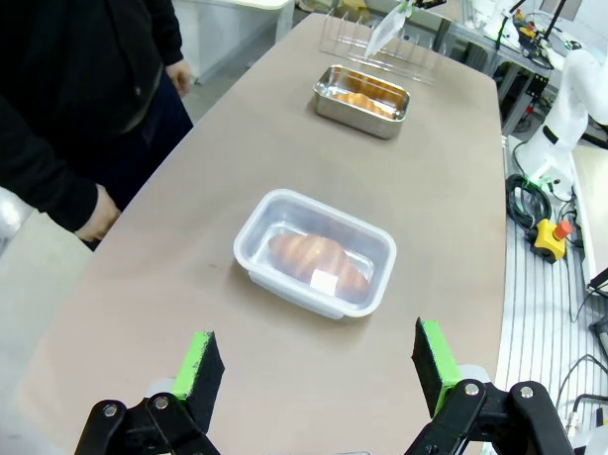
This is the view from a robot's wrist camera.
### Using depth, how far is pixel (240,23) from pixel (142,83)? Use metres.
approximately 2.02 metres

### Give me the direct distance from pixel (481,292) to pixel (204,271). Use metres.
approximately 0.42 metres

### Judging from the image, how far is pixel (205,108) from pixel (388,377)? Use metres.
approximately 1.93 metres

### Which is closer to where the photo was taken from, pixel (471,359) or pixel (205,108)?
pixel (471,359)

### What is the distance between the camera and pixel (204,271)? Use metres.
approximately 0.47 metres

